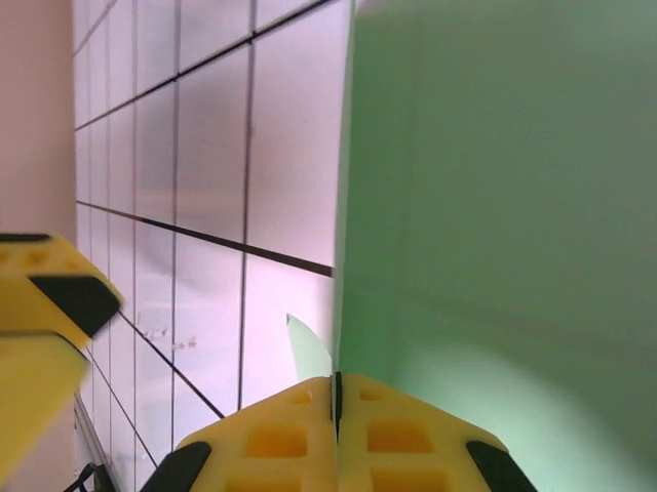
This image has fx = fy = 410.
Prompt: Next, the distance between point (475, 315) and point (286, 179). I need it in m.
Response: Estimated: 0.098 m.

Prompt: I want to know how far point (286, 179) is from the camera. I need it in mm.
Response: Roughly 172 mm from the viewpoint.

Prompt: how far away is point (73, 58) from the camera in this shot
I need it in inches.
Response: Point (73, 58) sits about 23.0 in away.

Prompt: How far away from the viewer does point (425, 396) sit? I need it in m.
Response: Somewhere near 0.121 m.

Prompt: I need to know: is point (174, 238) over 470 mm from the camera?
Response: no

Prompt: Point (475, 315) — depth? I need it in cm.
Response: That's 10.7 cm.

